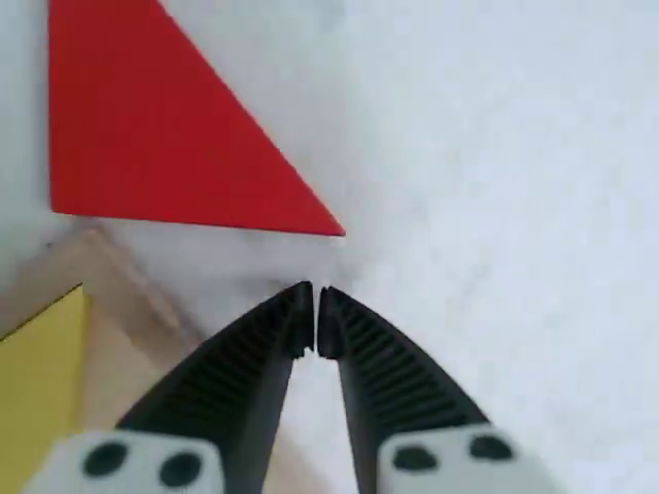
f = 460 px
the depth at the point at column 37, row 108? 112 mm.
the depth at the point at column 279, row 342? 106 mm.
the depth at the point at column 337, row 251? 126 mm.
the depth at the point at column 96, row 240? 118 mm.
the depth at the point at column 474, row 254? 130 mm.
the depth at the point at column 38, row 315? 115 mm.
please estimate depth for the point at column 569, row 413 141 mm.
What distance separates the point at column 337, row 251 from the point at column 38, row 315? 76 mm.
